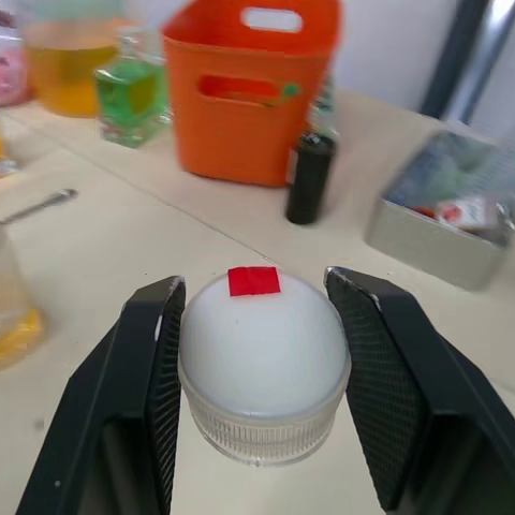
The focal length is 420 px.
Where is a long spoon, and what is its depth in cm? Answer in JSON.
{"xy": [31, 210], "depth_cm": 43.5}
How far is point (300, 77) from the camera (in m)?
0.38
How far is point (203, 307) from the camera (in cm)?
9.3
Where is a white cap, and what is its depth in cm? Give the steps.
Pixel: (262, 357)
Endpoints: (264, 266), (264, 465)
Apparent span = 465 - 266 = 199 px
True span ≈ 4.2 cm
Depth = focal length × true span / apparent span = 420 × 4.2 / 199 = 8.9 cm
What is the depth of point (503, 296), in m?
0.36
